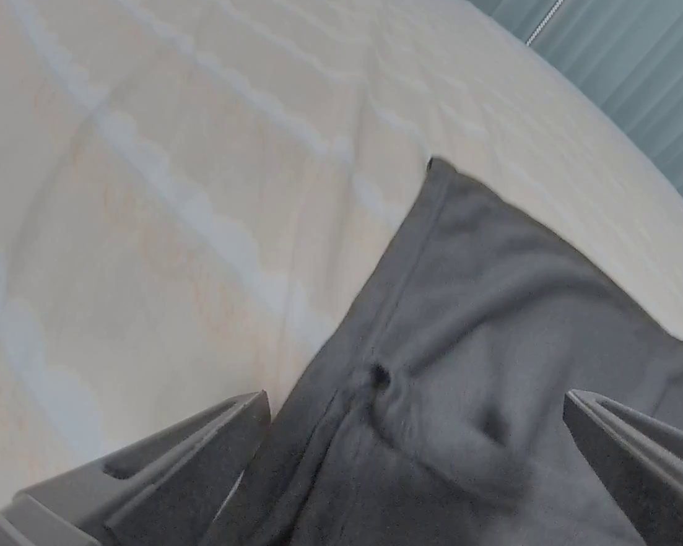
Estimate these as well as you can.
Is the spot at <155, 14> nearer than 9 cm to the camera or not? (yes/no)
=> no
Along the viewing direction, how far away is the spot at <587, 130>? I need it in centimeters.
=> approximately 48.3 cm
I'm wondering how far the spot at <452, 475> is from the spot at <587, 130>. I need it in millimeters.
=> approximately 692 mm
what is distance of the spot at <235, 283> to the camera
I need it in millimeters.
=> approximately 119 mm
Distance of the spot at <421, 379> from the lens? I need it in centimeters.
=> approximately 11.6 cm
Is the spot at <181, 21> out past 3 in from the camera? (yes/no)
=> yes
